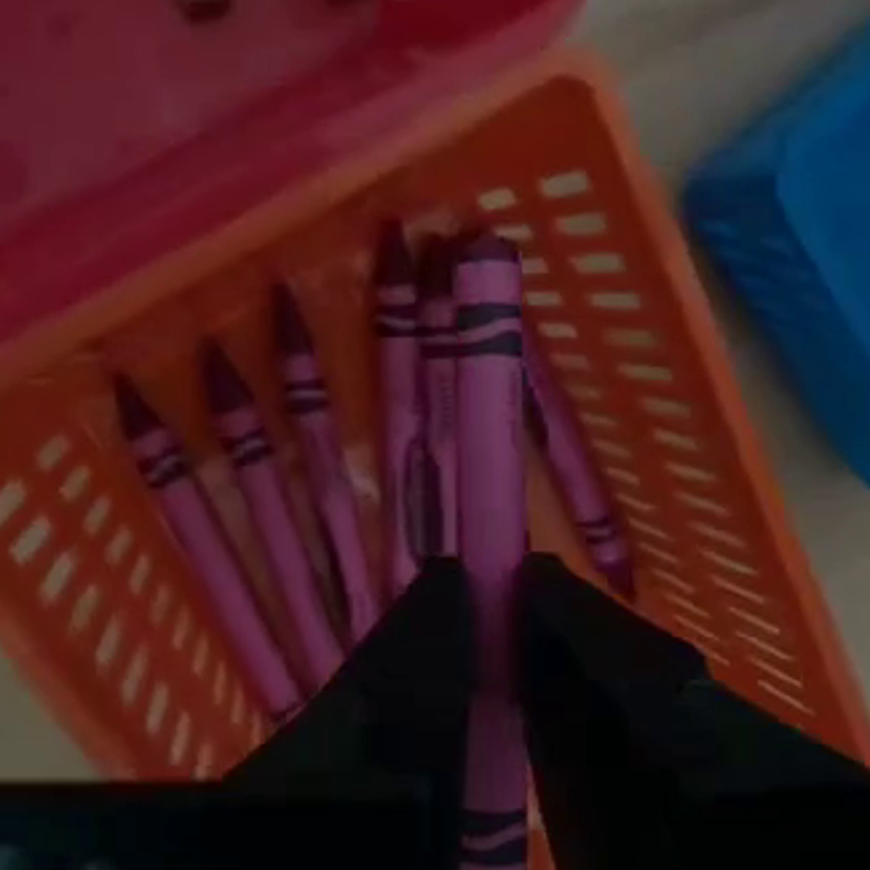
How far should the hand move laterally to line up with the magenta crayon at (485, 435)?
Answer: 0.3 cm left
Where does the magenta crayon at (485, 435) lie vertically with respect to the gripper's line of approach, according to the wrist camera?
(a) 2.3 cm up
(b) 2.3 cm down
Answer: a
Where along the depth axis is the magenta crayon at (485, 435), counting from the camera?
(a) 9.8 cm
(b) 4.9 cm
Answer: a
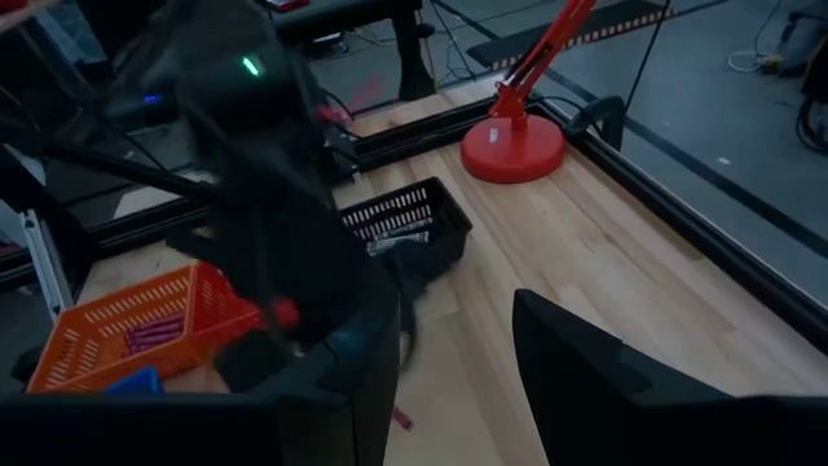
How far should the hand move laterally to line up with the black basket at (408, 221)?
(a) 2.4 cm right
(b) 2.4 cm left
Answer: b
Where along the depth axis is the black basket at (408, 221), counting from the camera?
(a) 84.2 cm
(b) 53.6 cm
Answer: b
